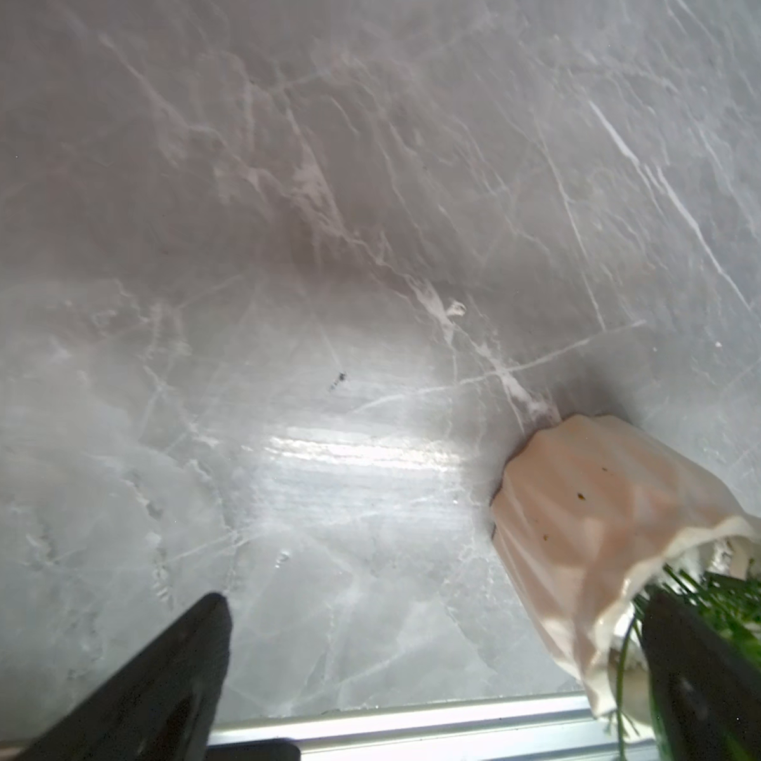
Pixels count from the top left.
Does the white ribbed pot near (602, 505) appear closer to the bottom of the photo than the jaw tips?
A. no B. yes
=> A
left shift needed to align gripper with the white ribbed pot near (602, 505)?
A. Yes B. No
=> B
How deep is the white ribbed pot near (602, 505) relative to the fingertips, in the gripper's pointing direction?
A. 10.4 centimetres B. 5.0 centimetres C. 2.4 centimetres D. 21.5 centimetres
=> B
